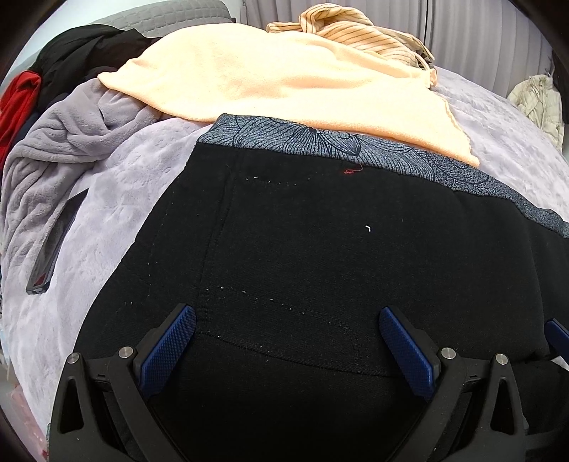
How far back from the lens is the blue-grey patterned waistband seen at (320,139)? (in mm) ~182 millimetres
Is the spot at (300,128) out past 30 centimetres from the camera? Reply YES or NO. NO
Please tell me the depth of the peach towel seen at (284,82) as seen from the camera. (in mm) ~265 millimetres
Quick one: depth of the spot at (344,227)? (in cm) ~13.4 centimetres
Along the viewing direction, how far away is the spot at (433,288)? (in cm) ~10.7 centimetres
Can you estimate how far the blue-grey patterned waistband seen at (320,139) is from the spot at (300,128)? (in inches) ~0.9 inches
